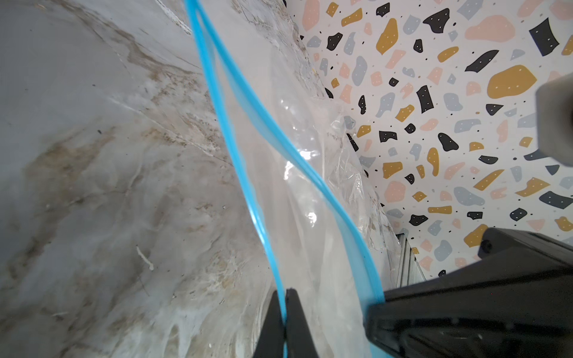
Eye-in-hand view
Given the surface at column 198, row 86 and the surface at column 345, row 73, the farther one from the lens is the surface at column 345, row 73.
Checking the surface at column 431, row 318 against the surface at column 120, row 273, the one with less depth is the surface at column 431, row 318.
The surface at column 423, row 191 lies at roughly 21 in from the camera.
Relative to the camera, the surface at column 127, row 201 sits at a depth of 6 in.
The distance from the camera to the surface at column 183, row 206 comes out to 7 in.
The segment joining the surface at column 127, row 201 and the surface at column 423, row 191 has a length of 24 in.
